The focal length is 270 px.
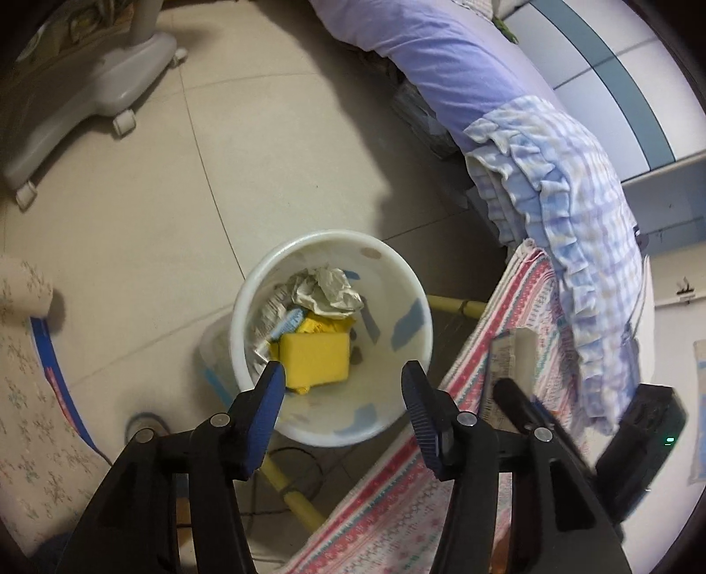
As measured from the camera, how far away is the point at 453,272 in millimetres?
738

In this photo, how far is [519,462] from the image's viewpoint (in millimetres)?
60

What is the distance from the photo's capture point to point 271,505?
1.508 ft

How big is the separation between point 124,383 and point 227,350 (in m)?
0.267

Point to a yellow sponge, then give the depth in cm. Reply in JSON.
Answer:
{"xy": [315, 360], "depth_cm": 30.4}

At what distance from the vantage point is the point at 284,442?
0.488 m

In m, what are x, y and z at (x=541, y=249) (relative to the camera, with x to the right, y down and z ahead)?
(0.316, -0.079, 0.350)

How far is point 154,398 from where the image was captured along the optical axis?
38.7 cm

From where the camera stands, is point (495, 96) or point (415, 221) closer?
point (495, 96)

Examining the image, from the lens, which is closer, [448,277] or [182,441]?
[182,441]

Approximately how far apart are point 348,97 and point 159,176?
1.947 ft

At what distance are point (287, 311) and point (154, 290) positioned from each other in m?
0.295

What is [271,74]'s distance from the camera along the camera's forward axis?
57.3 cm

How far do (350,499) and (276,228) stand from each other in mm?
492

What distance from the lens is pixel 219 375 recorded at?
1.119 ft

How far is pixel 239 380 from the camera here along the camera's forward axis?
183mm

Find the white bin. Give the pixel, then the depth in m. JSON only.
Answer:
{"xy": [331, 335], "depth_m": 0.323}

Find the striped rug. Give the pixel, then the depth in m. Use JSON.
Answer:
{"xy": [401, 496], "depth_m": 0.215}

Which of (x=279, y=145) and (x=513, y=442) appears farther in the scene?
(x=279, y=145)

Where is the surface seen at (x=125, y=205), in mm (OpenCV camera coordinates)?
(-454, -192, 397)
